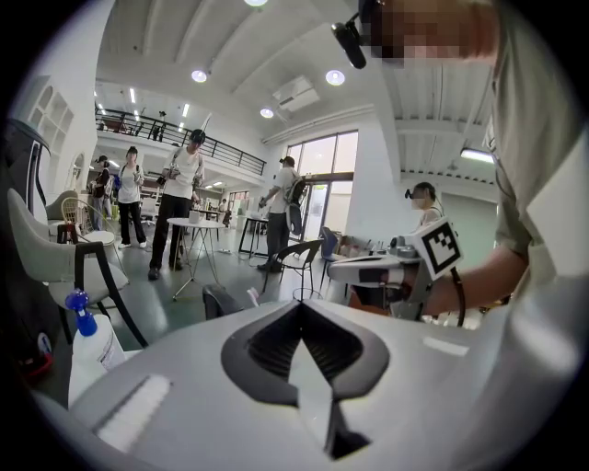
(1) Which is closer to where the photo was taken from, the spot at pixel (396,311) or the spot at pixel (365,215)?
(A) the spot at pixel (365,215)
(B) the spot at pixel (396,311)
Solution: B
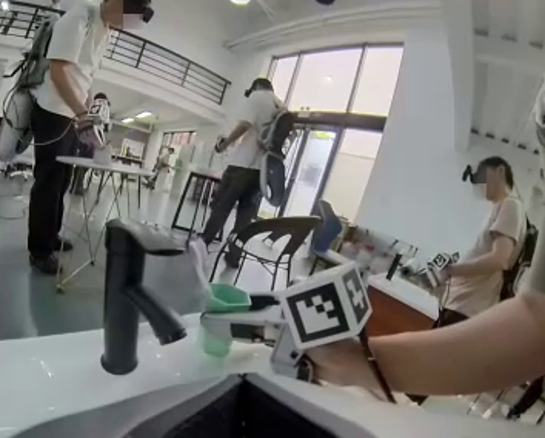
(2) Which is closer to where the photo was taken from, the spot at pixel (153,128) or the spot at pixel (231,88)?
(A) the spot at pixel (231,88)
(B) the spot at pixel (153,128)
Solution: A
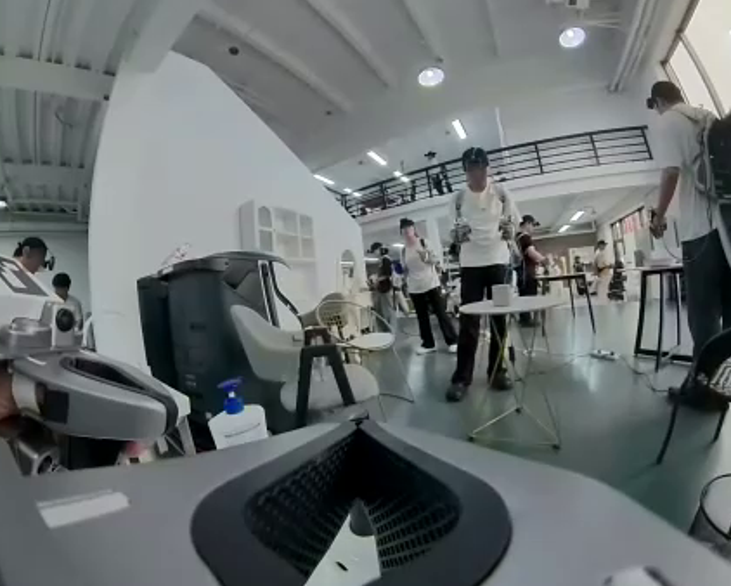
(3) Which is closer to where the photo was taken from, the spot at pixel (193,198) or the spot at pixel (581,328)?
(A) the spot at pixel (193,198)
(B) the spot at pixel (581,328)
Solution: A
